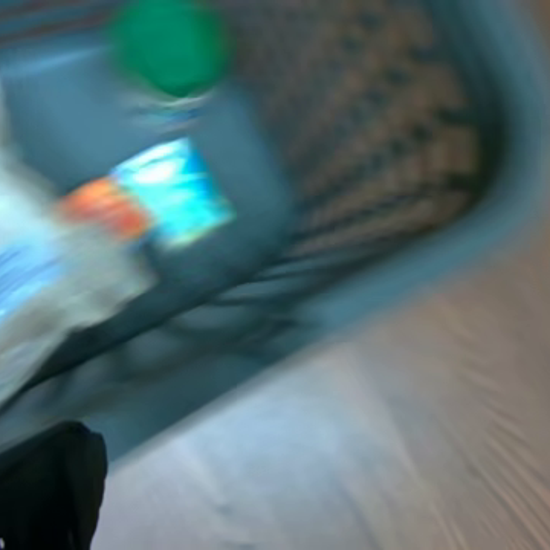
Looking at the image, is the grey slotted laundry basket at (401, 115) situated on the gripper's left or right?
Right.
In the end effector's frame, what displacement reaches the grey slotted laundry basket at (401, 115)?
Right: 0.037 m, up: 0.031 m, forward: 0.222 m.
